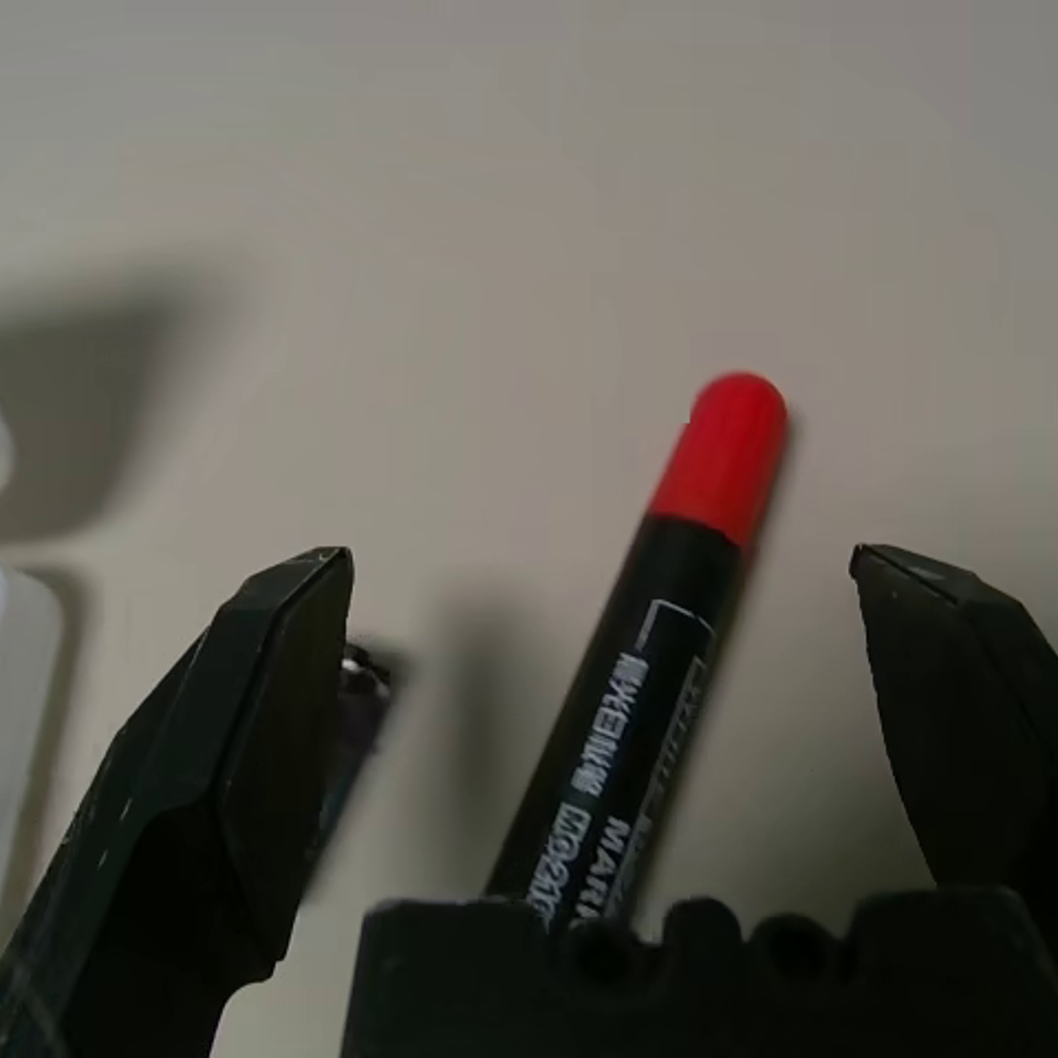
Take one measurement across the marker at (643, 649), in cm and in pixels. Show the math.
Actual size ≈ 1.8 cm
Edges: (596, 630), (711, 676)
Size in pixels = √((711 - 596)² + (676 - 630)²) = 124 px
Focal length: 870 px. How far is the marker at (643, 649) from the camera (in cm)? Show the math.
Depth = focal length · actual size / size in pixels = 870 · 1.8 / 124 = 12.6 cm
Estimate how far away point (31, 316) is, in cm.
21.2
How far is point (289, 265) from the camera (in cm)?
20.3
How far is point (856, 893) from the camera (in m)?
0.120
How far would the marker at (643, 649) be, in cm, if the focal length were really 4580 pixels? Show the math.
Depth = focal length · actual size / size in pixels = 4580 · 1.8 / 124 = 66.5 cm
